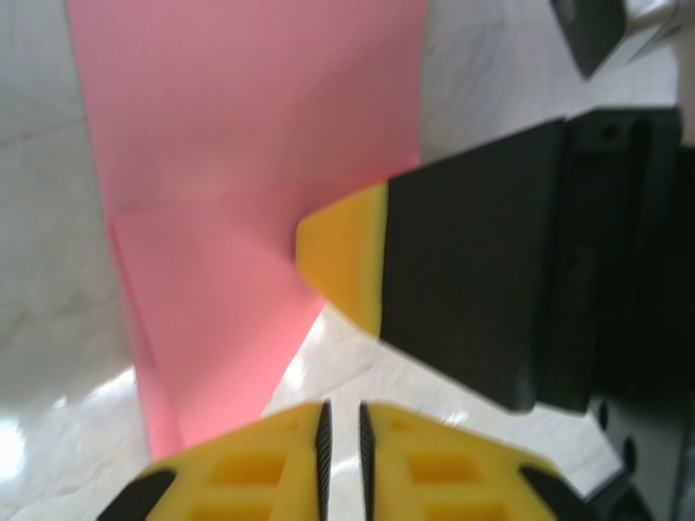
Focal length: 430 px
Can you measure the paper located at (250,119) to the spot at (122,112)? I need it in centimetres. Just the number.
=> 3.0
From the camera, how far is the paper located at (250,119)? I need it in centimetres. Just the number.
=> 11.0
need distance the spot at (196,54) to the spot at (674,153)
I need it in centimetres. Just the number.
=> 10.1
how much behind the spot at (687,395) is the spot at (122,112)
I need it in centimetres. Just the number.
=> 3.1
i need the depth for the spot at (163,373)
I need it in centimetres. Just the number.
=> 11.2
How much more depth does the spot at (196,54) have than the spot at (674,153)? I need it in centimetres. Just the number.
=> 2.3
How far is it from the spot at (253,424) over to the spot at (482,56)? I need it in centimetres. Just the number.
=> 14.1
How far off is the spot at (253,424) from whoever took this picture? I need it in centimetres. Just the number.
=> 7.7
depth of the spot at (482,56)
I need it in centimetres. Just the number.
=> 14.9
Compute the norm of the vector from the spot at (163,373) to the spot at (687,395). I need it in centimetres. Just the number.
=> 11.1
